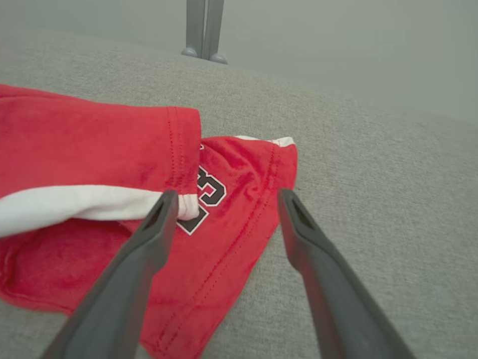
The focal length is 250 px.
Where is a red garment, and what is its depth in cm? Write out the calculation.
Location: (23, 158)
Opposite edges: (41, 309), (102, 103)
Apparent span = sqrt((102 - 41)^2 + (309 - 103)^2) = 215 px
Physical span: about 10.5 cm
Distance = focal length * physical span / apparent span = 250 * 10.5 / 215 = 12.2 cm
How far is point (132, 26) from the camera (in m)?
0.550
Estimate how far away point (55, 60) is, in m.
0.238
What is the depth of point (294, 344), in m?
0.118
